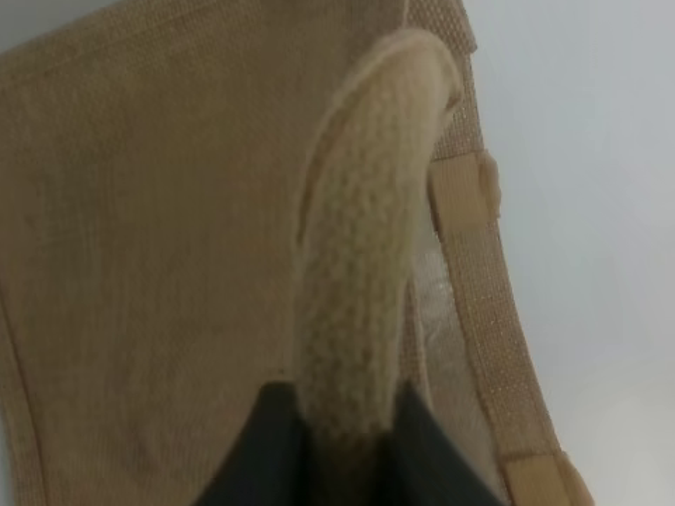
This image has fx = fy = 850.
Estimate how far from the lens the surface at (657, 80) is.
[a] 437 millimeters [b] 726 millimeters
[a] 437 millimeters
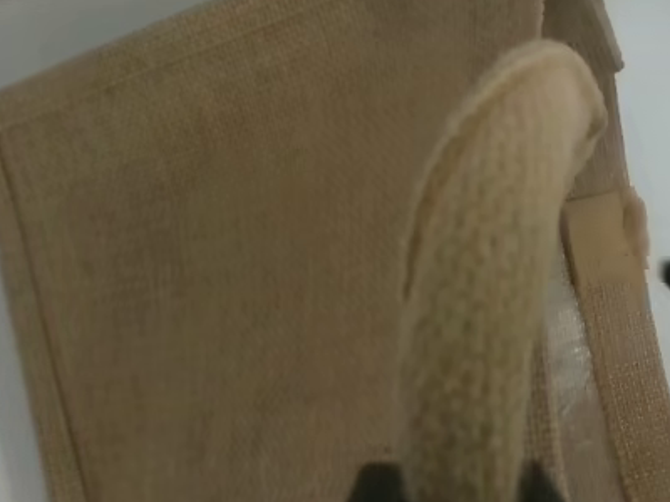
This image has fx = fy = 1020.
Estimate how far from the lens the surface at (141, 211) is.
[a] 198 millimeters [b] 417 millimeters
[b] 417 millimeters
